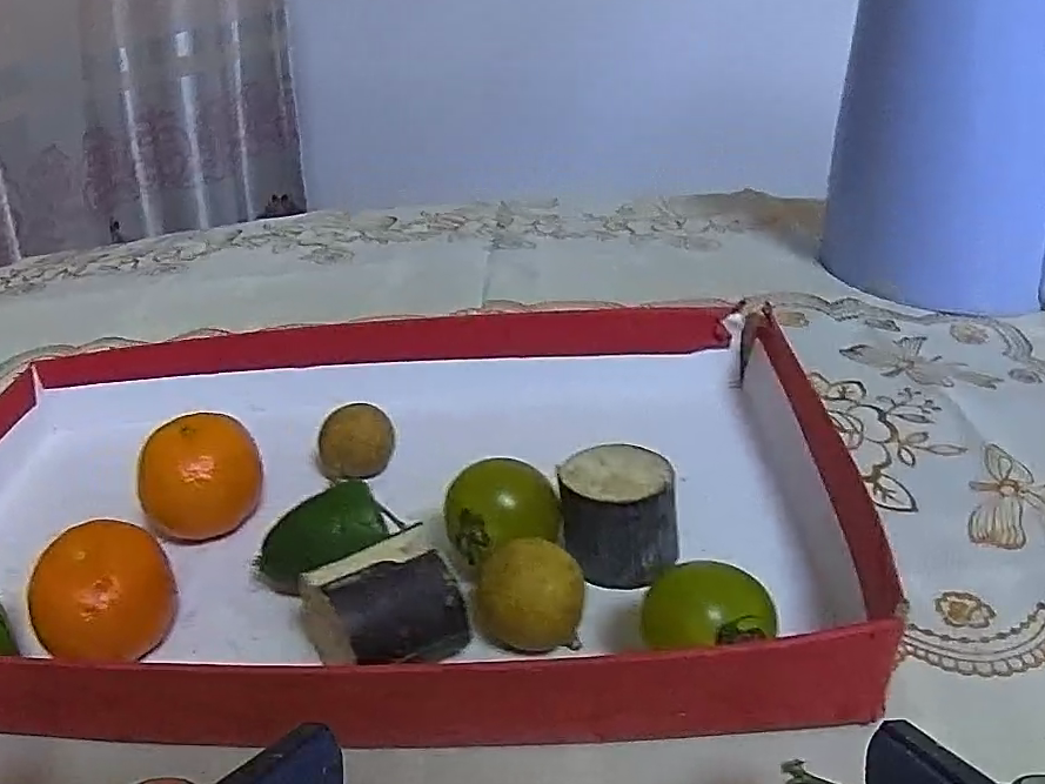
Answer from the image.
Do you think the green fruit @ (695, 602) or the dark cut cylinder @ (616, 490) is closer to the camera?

The nearer one is the green fruit.

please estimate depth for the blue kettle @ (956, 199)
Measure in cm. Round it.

The blue kettle @ (956, 199) sits about 44 cm away.

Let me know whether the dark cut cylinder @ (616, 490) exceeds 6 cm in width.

nope

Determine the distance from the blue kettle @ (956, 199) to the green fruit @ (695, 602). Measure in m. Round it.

About 0.35 m apart.

